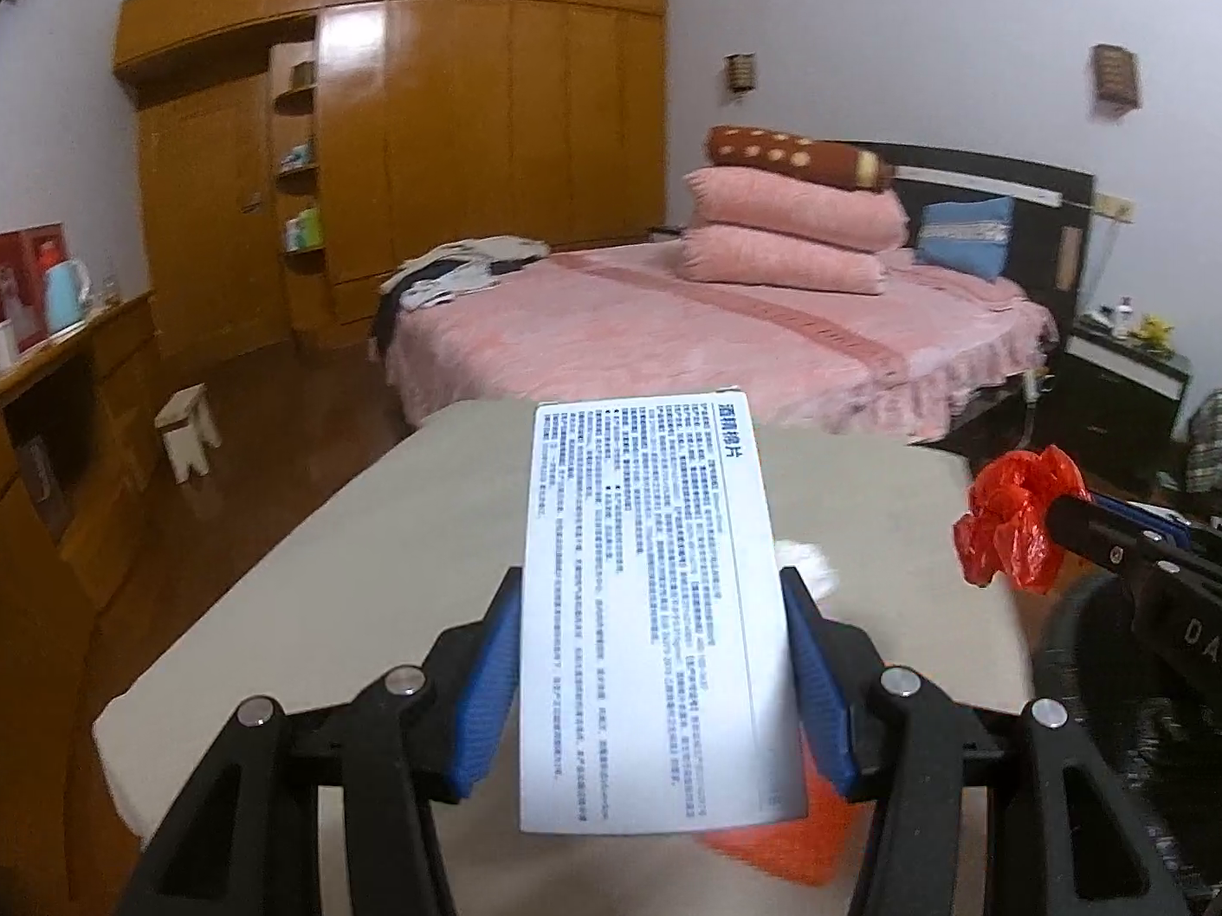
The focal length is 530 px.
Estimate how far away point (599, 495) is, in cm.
11.7
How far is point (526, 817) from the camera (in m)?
0.079
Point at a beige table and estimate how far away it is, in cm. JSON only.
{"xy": [373, 576], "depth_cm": 35.0}
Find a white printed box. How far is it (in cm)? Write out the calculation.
Pixel: (650, 610)
Opposite edges: (520, 621), (784, 608)
Size in the image = √((784 − 520)² + (621 − 608)²) = 264 px
True size ≈ 5.3 cm
Depth = focal length × true size / size in the image = 530 × 5.3 / 264 = 10.6 cm
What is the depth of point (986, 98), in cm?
154.8
